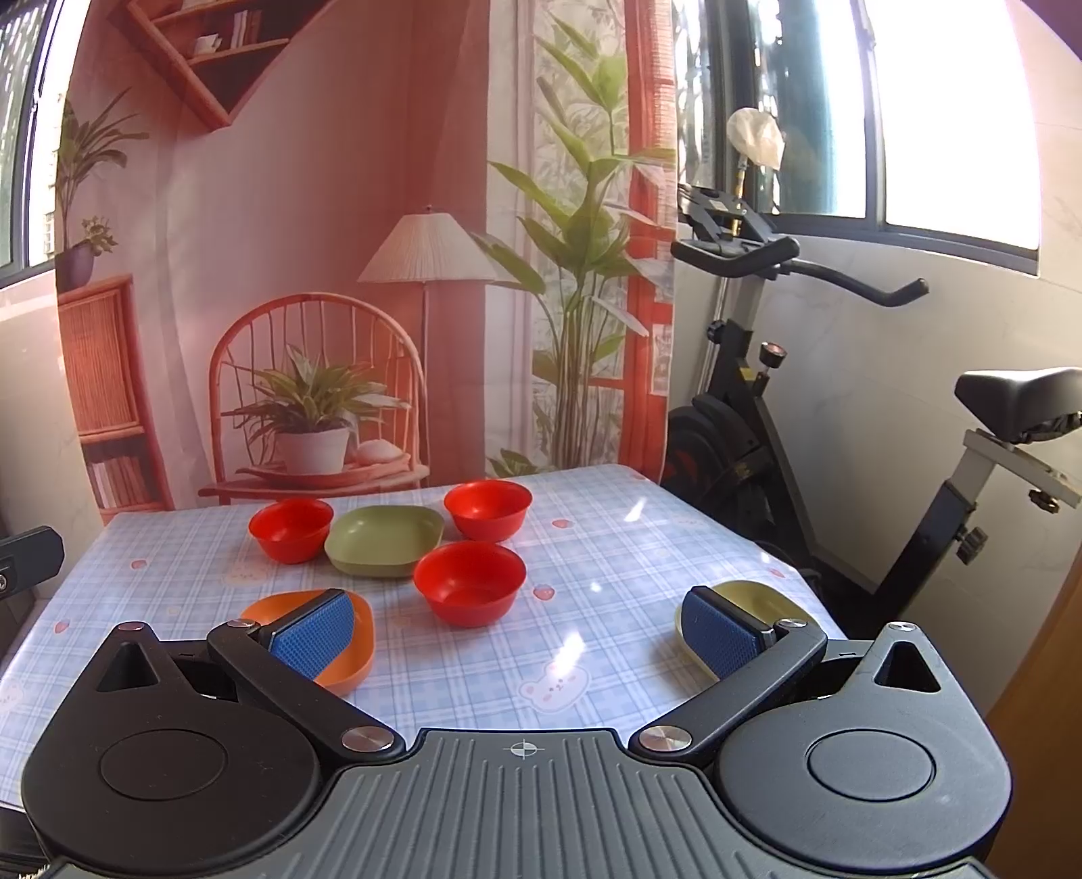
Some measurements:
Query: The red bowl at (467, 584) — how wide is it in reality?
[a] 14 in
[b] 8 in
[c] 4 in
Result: [c]
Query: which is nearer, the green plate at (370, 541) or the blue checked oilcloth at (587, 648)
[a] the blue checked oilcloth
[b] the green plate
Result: [a]
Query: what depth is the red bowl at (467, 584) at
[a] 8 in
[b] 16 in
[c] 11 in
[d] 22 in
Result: [d]
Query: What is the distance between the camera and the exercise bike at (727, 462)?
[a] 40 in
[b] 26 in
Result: [a]
